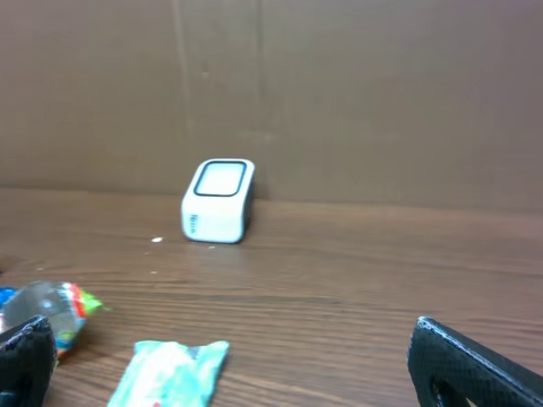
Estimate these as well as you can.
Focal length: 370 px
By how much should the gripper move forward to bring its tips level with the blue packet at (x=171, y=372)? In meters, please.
Around 0.130 m forward.
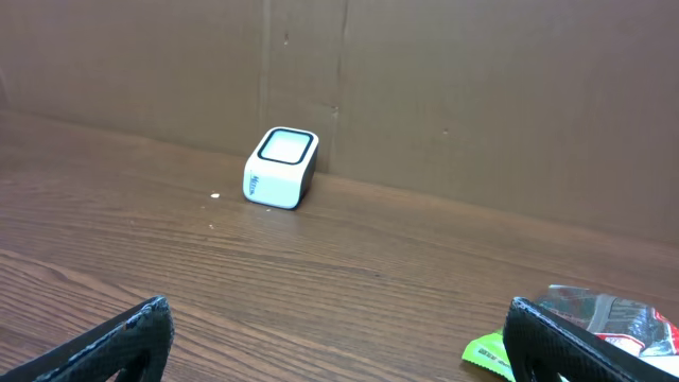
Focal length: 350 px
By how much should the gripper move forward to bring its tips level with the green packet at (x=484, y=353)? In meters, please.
Around 0.137 m forward.
